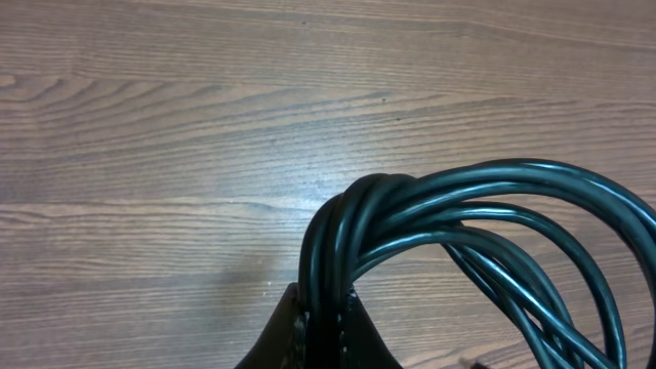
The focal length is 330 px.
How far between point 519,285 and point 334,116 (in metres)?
0.29

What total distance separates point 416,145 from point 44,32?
39.7cm

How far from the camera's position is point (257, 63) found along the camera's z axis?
0.36 metres

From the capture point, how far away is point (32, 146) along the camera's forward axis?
0.30 m

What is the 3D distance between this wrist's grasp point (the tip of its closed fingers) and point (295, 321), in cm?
2.6

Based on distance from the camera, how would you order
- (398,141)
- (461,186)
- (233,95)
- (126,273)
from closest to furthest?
(461,186), (126,273), (233,95), (398,141)

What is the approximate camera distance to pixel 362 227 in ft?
0.29

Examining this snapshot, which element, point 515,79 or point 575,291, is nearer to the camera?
point 575,291

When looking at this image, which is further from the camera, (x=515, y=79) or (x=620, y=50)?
(x=620, y=50)

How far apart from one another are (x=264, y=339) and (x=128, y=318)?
0.975 feet

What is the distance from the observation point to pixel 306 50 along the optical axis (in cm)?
37.5

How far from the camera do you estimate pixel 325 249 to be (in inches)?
3.44

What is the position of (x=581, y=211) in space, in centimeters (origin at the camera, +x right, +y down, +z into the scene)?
(31.0, 3.2, 40.4)

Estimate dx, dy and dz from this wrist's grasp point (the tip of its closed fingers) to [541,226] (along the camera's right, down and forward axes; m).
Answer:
(0.067, -0.021, 0.007)

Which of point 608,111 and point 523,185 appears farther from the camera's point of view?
point 608,111

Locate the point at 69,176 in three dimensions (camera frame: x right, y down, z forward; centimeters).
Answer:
(-24.1, -0.8, 30.5)

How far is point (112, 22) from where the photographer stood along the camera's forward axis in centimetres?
33.9

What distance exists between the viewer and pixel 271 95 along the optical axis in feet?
1.17

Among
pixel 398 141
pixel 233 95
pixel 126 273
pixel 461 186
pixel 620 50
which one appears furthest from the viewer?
pixel 620 50

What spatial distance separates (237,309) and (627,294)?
1.481 ft

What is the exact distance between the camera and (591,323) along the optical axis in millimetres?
378

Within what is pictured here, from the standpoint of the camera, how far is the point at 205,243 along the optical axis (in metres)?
0.32

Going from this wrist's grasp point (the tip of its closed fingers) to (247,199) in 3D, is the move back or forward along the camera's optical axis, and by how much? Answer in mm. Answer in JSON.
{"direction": "forward", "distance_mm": 237}

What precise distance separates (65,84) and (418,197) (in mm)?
374

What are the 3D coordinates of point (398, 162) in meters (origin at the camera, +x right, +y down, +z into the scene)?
(0.077, -0.025, 0.370)

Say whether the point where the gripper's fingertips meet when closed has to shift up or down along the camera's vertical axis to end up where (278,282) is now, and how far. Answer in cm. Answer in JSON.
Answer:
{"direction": "down", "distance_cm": 6.1}
